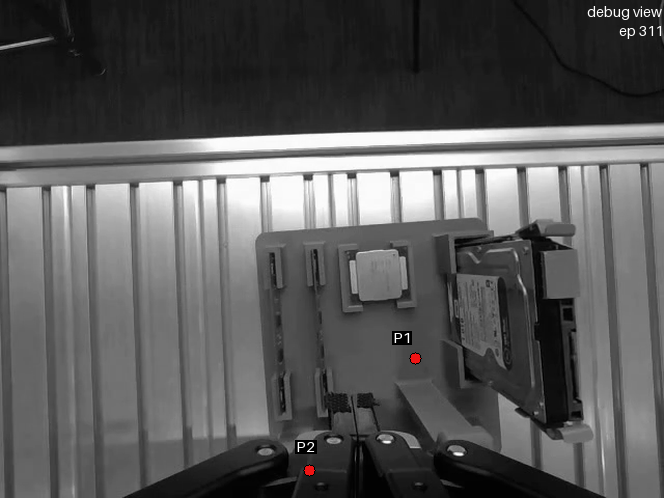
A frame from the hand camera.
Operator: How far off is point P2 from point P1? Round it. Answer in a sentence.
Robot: I get 29cm.
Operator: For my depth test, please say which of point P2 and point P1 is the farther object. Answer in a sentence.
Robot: Point P1 is further.
